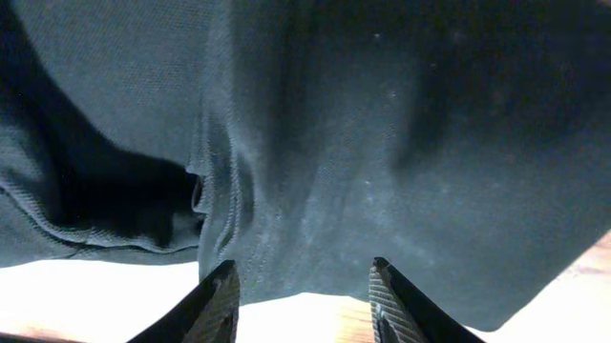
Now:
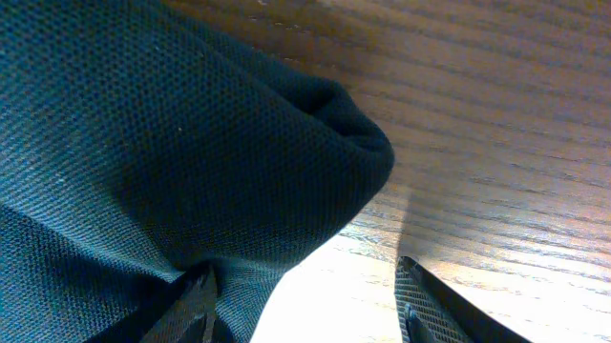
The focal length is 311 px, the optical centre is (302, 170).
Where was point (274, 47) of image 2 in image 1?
out of view
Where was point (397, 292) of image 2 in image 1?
on the gripper
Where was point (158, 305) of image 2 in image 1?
on the gripper
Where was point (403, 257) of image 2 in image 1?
on the gripper
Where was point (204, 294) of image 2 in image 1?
on the gripper
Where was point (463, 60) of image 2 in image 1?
out of view
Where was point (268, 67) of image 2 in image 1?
out of view
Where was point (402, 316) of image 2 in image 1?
on the gripper
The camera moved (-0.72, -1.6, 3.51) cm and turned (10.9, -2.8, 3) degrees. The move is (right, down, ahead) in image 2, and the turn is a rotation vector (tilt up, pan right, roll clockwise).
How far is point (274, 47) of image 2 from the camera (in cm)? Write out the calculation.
Same point in image 1: out of view, so can't triangulate
Estimated depth ≈ 7.5 cm
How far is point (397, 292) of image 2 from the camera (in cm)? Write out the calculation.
Same point in image 1: it moves with the camera, so can't triangulate
Estimated depth ≈ 8.9 cm
